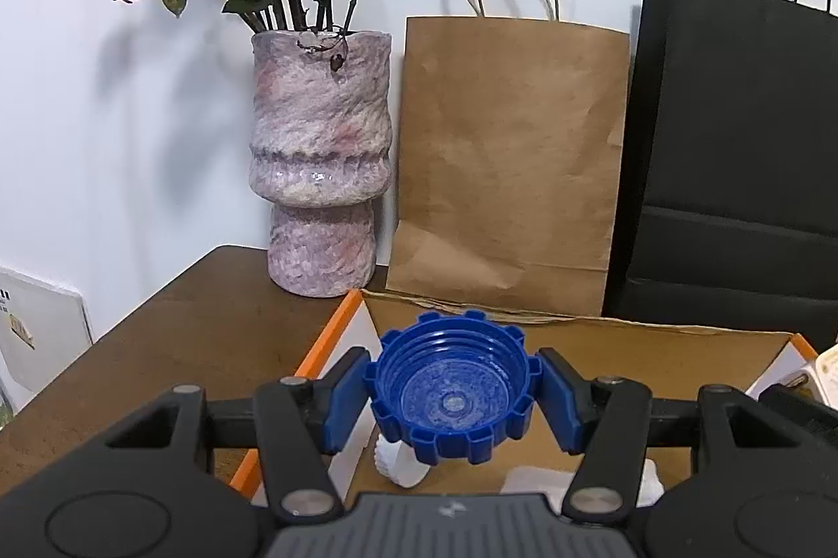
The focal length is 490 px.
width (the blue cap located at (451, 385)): 4.9 centimetres
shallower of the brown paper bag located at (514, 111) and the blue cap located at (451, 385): The blue cap
